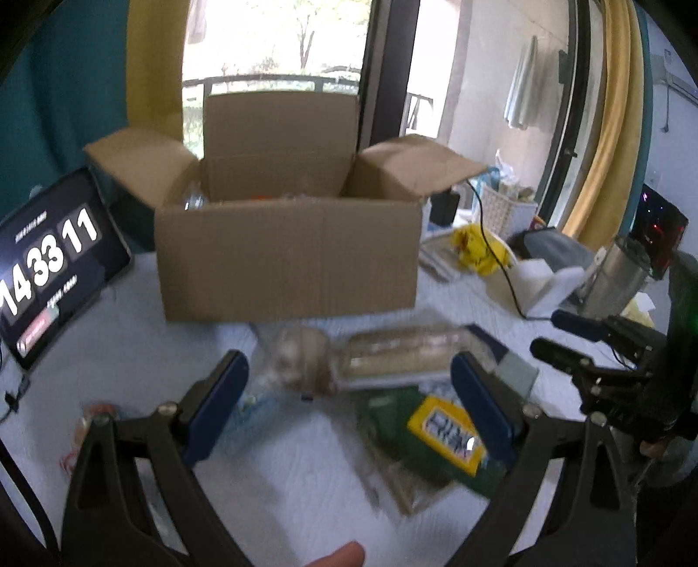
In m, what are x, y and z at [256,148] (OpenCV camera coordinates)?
(-0.150, -0.219, 0.384)

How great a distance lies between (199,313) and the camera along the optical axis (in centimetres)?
22.4

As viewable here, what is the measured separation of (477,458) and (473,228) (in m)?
0.314

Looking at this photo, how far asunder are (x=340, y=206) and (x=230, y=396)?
18.5cm

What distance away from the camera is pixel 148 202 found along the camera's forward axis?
18.8cm

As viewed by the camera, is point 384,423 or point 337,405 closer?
point 384,423

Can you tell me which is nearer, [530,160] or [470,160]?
[470,160]

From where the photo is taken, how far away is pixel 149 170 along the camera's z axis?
21.2 centimetres

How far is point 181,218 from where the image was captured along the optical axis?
7.59 inches

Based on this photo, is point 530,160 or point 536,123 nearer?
point 536,123

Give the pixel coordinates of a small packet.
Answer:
(81, 433)

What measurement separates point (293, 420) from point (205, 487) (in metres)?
0.098

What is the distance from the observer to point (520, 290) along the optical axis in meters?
0.321

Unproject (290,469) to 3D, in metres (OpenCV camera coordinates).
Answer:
(-0.044, 0.143, 0.165)

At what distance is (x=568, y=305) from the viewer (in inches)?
13.88

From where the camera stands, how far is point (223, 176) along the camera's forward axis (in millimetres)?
389

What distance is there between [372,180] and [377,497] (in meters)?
0.395

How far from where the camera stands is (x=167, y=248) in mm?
195

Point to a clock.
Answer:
(48, 261)

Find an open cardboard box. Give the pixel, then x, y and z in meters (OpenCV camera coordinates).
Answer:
(283, 261), at (-0.057, -0.018, 0.234)
